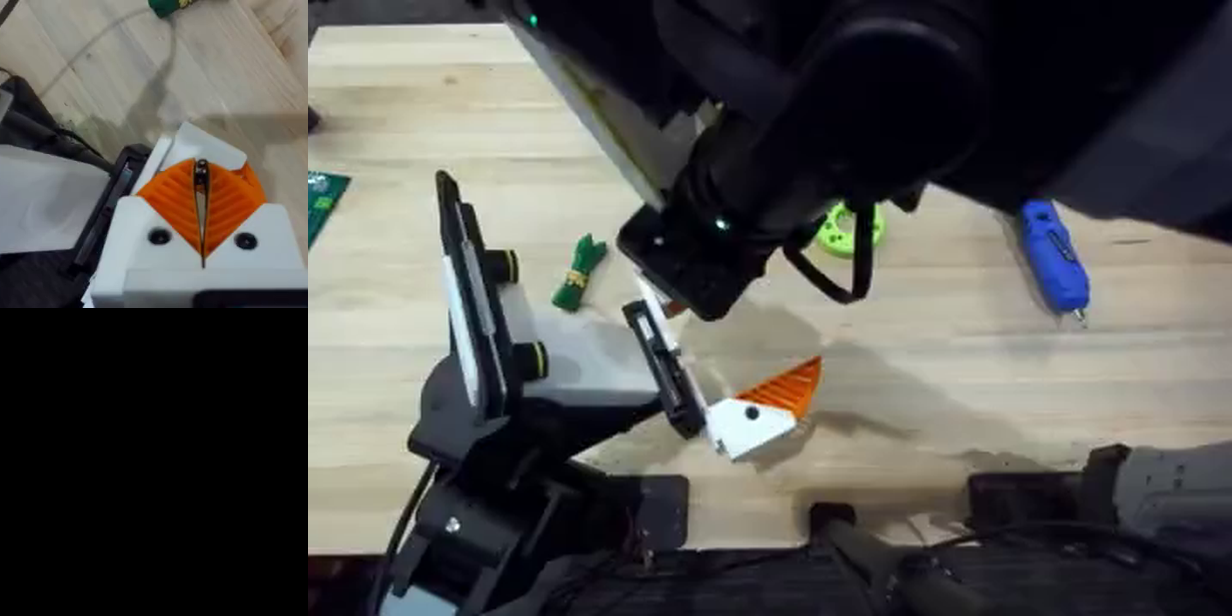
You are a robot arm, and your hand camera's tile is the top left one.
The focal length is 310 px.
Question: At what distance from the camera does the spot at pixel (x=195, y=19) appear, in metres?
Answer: 0.38 m.

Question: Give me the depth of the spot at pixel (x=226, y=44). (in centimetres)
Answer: 38 cm.

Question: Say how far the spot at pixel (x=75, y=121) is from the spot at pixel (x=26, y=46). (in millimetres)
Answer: 116 mm.

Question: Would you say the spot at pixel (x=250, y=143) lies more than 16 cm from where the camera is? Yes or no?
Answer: Yes.

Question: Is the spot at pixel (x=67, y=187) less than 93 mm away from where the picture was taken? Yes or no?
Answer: No.

